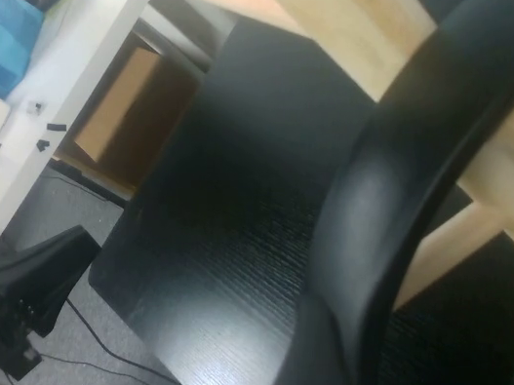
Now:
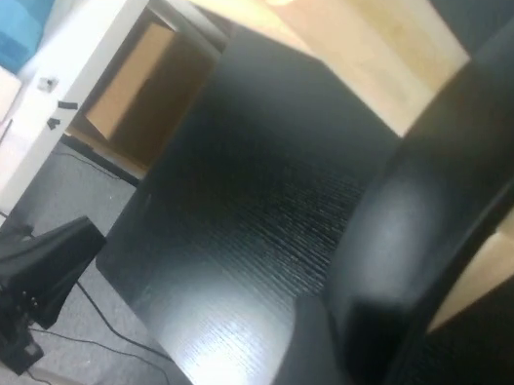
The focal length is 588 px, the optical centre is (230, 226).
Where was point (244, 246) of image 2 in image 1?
[235, 254]
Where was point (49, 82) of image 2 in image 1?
[37, 105]
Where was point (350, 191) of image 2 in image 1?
hidden
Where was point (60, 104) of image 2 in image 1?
[50, 126]
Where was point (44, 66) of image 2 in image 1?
[32, 91]
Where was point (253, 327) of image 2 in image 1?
[247, 332]
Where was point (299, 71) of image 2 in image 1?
[283, 84]
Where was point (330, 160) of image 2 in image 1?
[316, 167]
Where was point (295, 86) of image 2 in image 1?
[279, 98]
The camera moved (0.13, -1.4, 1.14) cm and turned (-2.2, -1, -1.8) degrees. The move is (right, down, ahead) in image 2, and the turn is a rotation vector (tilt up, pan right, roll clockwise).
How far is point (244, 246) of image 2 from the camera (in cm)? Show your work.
Match in image 1: (235, 254)
Lens distortion: small
Corrected for the turn = (235, 254) rotated by (2.2, 1, 1.8) degrees = (245, 232)
Disparity in y = 232 - 246 = -14 px
Pixels from centre = 232 - 226 = 6 px
Depth = (focal length * move down - pixels from centre * move ahead) / disparity = (588 * (-1.4) - 6 * 1.14) / (-14) = (-823.2 - 6.84) / (-14) = -830.04 / (-14) = 59.3 cm
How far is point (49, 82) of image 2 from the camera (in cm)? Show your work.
Match in image 1: (37, 105)
Lens distortion: small
Corrected for the turn = (37, 105) rotated by (2.2, 1, 1.8) degrees = (51, 76)
Disparity in y = 76 - 82 = -6 px, too small to triangulate
Depth ~ 121.1 cm
